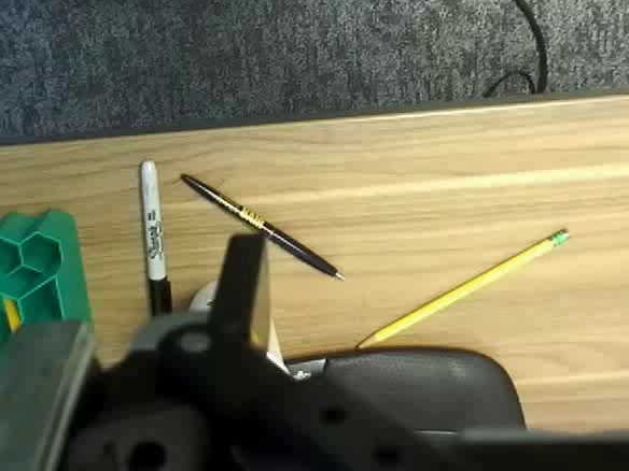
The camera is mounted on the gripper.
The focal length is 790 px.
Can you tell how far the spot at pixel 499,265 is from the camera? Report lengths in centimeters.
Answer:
57.5
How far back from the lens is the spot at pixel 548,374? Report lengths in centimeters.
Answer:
61.4
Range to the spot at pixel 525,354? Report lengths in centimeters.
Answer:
60.6
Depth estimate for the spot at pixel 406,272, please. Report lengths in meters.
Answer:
0.576
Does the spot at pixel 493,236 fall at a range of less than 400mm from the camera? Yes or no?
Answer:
no
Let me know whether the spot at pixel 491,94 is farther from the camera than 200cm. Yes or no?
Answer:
no
